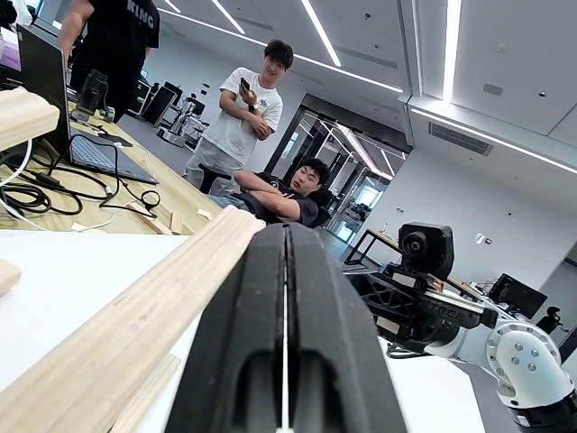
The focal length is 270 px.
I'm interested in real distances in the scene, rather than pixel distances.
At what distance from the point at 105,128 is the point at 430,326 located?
1390 millimetres

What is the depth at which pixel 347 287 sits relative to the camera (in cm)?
6.7

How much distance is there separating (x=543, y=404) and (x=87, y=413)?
0.36m

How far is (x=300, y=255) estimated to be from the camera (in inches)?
2.89

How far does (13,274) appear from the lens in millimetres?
281

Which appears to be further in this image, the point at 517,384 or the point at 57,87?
the point at 57,87

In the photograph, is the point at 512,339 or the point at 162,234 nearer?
the point at 512,339

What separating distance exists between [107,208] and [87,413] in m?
0.60

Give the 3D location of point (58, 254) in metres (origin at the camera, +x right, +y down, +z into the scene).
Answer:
(-0.309, 0.042, 0.369)

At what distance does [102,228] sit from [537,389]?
0.64 m

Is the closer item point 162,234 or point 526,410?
point 526,410

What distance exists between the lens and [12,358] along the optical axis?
22.9 cm

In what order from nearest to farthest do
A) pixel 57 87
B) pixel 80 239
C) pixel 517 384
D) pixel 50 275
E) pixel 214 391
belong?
pixel 214 391 → pixel 517 384 → pixel 50 275 → pixel 80 239 → pixel 57 87

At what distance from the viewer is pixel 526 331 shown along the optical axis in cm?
26.4

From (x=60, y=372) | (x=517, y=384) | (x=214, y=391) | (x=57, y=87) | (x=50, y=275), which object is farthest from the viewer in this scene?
(x=57, y=87)

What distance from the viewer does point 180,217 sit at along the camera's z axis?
72.8 centimetres

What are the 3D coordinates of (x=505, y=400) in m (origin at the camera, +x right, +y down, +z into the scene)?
(0.217, 0.176, 0.270)

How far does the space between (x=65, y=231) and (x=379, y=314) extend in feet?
1.58

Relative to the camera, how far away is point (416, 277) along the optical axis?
0.27 metres

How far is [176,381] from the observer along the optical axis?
0.29 metres

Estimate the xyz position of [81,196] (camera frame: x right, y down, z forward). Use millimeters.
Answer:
(-421, -57, 562)

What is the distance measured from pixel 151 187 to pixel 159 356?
0.82m

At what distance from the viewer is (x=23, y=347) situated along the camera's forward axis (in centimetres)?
24.3
